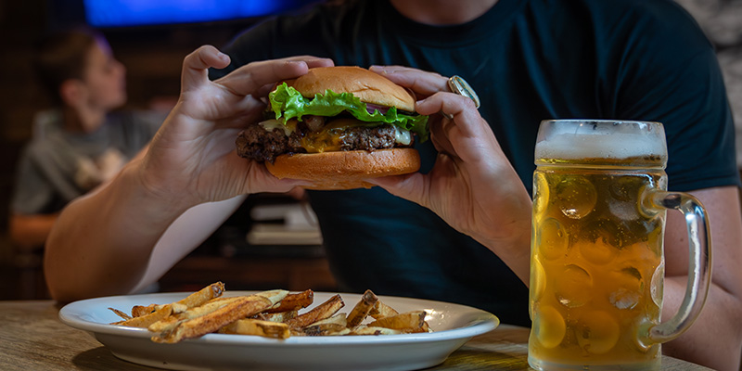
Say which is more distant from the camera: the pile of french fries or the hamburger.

The hamburger.

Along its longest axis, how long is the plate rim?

0.269 m.

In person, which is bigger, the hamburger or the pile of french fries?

The pile of french fries.

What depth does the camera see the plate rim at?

0.633 m.

